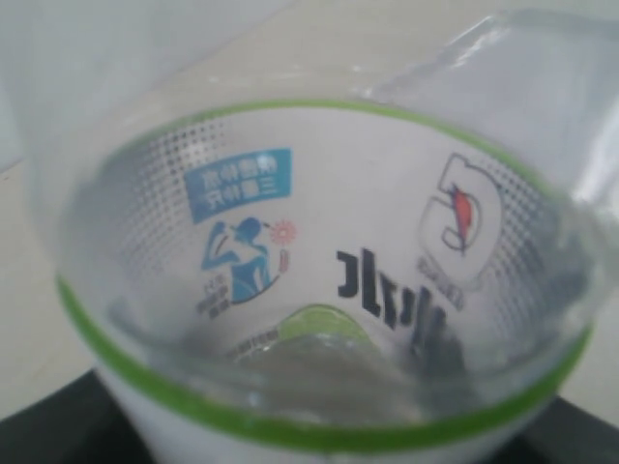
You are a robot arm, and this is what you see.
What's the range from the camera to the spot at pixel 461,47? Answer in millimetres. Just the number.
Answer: 387
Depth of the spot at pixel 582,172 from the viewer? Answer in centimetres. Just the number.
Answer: 26.2
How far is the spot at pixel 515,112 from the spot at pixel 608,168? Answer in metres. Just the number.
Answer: 0.072
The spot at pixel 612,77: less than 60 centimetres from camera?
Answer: yep
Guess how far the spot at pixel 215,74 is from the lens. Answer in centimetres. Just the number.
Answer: 44.1
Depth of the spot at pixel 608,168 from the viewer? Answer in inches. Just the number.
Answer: 10.2
